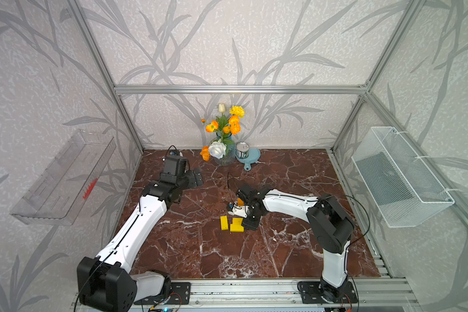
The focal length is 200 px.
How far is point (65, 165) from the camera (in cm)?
70.9
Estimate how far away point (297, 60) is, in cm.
88.7
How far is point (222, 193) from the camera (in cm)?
103.5
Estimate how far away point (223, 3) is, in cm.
73.5
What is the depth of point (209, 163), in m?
1.174
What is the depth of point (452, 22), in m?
0.622
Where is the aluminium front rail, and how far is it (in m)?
(393, 293), 0.764 m
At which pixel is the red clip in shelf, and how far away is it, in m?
(90, 187), 0.670 m
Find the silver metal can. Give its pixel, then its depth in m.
(242, 147), 1.163 m
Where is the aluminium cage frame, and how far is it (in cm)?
(122, 90), 95.1 cm
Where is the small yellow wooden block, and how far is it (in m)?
(224, 219), 0.933 m
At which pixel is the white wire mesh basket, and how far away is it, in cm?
(417, 199), 59.6 cm
